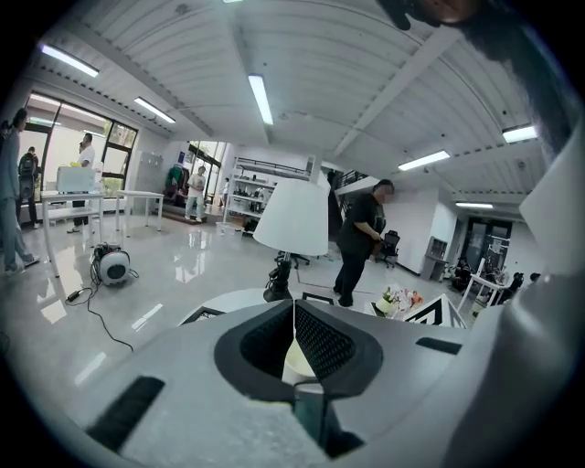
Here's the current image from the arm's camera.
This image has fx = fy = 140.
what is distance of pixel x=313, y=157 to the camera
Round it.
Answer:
358 cm
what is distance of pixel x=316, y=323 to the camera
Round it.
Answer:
8 cm
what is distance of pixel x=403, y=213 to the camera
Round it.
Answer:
406 cm
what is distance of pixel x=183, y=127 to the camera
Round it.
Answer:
274 cm
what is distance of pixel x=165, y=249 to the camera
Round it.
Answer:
166 cm
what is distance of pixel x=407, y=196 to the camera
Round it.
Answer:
396 cm
